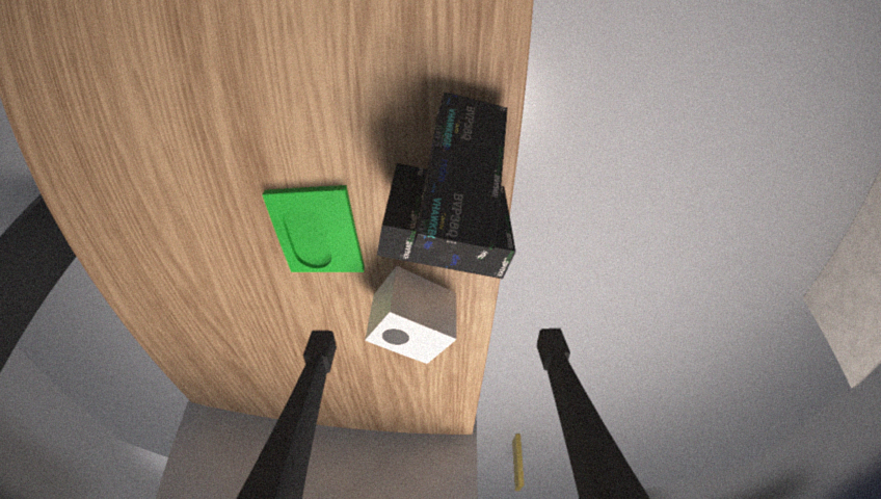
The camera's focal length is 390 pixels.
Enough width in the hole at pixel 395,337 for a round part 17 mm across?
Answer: Yes
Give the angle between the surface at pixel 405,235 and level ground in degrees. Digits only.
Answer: 2
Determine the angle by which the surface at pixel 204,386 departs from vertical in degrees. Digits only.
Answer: 90
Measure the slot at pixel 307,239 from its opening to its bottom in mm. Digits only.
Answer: 6
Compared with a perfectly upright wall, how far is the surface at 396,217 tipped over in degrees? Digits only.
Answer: 0
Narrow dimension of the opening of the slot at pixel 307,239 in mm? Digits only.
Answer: 44
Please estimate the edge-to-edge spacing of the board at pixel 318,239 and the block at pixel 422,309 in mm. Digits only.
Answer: 29
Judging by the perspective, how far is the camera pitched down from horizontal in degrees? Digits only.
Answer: 48
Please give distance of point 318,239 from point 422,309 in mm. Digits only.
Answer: 133
